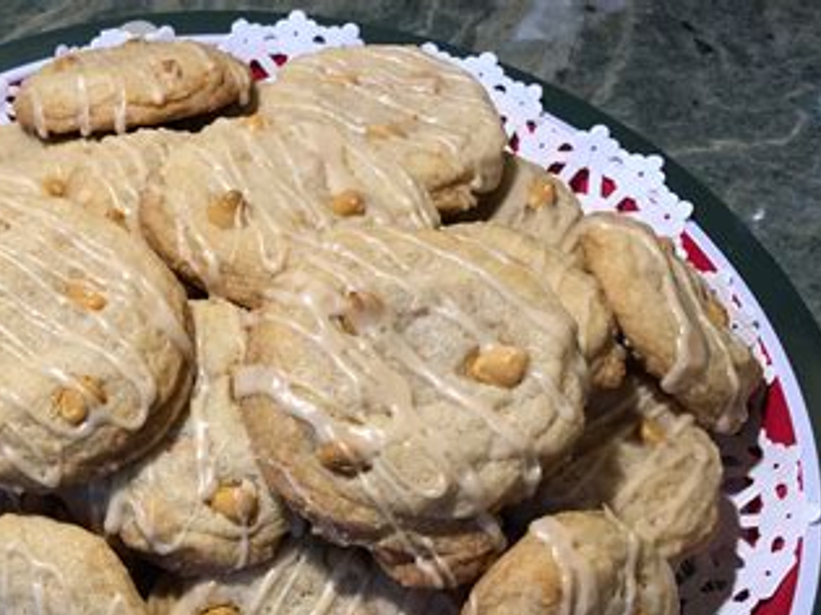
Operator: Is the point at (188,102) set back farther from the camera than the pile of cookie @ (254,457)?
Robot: yep
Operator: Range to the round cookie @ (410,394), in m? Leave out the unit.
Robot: 0.427
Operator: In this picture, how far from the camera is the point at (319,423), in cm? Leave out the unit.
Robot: 42.1
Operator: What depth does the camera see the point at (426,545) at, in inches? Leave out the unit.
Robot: 16.7
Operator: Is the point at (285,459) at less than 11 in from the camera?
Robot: nope
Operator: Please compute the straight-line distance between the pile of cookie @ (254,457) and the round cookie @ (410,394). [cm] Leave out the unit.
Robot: 3.7
